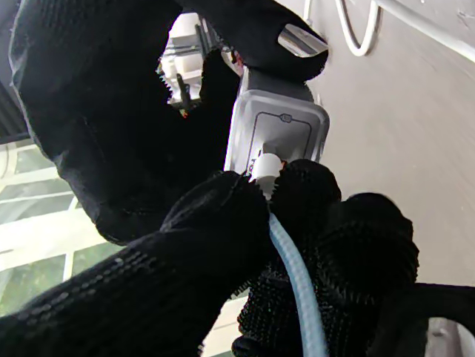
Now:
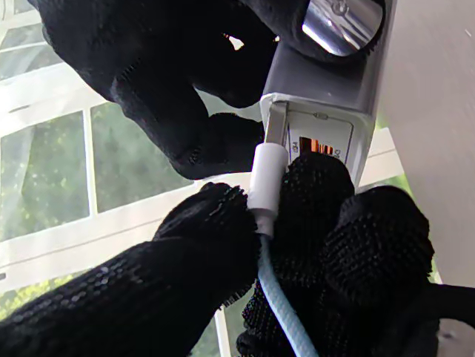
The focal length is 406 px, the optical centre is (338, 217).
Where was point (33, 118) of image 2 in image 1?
[14, 261]
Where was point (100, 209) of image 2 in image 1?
hidden
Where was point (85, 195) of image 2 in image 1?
hidden
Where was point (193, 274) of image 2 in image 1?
on the gripper
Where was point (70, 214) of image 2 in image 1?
hidden
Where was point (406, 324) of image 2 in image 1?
on the gripper
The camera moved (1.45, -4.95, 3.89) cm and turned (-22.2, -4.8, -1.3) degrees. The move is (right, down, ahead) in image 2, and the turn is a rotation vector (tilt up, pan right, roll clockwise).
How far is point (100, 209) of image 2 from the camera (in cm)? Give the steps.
Same point in image 1: hidden, so can't triangulate
Estimated depth ≈ 64.4 cm
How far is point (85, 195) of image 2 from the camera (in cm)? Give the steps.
Same point in image 1: hidden, so can't triangulate
Estimated depth ≈ 65.7 cm
